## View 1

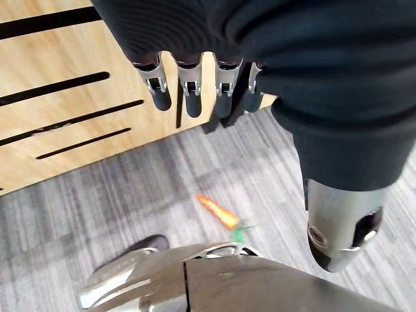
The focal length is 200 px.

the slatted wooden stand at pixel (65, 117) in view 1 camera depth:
0.359 m
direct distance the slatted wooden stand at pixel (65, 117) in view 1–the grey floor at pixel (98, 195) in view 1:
0.314 m
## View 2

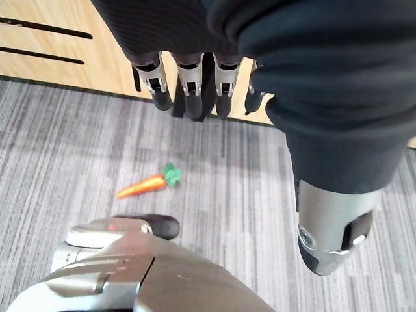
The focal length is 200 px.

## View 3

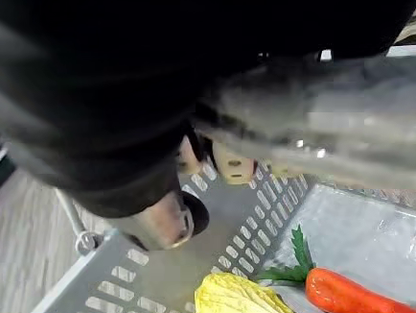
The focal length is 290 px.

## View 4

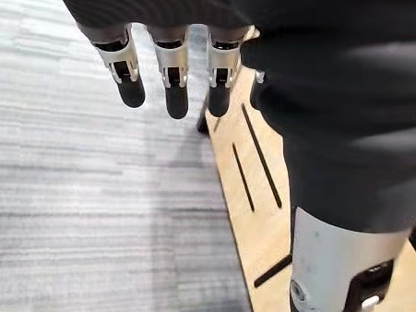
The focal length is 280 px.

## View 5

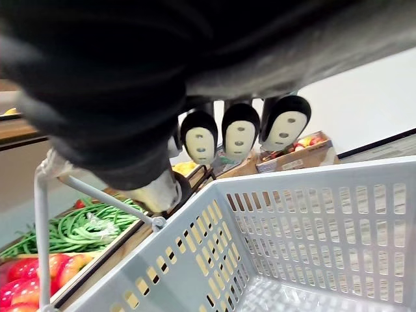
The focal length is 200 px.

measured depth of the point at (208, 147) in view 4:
0.987 m
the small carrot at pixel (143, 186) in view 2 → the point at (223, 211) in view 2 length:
0.279 m
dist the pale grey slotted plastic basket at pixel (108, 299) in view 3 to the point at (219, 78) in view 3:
0.206 m
